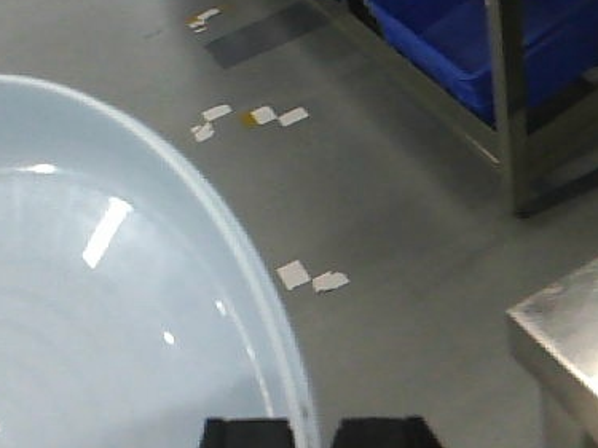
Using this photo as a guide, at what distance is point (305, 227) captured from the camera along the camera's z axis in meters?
1.630

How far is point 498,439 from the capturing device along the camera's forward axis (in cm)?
121.0

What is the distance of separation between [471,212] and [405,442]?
4.872 ft

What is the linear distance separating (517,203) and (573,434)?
1.089 metres

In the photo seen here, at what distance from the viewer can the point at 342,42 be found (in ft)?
6.855

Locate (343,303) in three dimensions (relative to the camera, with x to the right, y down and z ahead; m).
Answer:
(0.083, 0.149, 1.466)

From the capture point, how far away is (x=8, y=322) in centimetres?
16.9

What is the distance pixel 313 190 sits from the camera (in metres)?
1.705

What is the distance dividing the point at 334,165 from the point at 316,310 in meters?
0.406

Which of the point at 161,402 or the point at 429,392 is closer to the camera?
the point at 161,402

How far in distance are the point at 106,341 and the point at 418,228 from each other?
141.8 centimetres

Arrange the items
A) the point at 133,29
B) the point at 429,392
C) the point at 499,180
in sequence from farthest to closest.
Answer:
the point at 133,29, the point at 499,180, the point at 429,392

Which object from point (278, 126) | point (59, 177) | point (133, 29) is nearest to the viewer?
point (59, 177)

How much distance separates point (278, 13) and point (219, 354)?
2198mm

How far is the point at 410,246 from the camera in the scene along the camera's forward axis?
1.527 m

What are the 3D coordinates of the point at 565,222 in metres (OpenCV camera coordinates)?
(0.496, -0.003, 1.474)

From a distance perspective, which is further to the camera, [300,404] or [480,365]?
[480,365]

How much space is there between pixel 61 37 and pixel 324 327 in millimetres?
1481

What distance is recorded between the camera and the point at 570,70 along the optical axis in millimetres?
1487

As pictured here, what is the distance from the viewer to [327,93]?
193.8 cm

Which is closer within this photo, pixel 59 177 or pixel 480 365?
pixel 59 177

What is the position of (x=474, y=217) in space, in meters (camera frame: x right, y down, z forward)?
(0.342, -0.012, 1.540)

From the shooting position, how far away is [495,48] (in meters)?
1.290
